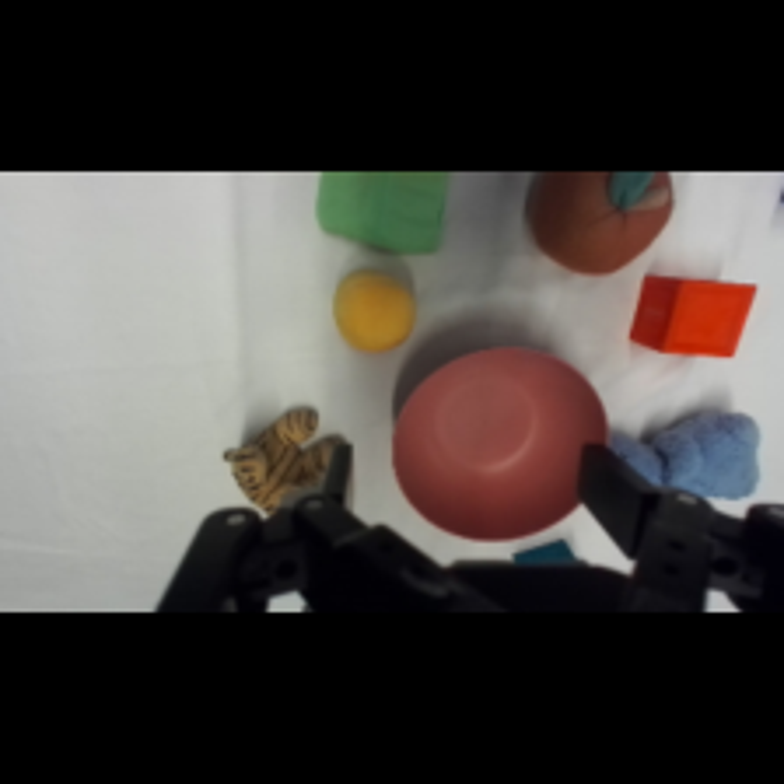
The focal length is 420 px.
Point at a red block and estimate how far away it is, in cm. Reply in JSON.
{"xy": [673, 316], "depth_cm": 32.8}
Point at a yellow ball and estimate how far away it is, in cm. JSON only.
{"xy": [372, 313], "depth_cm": 31.2}
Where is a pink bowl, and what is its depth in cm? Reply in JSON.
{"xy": [491, 446], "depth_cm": 41.2}
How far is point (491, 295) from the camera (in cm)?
37.2
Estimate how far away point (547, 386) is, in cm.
37.3
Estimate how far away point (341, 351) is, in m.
0.39
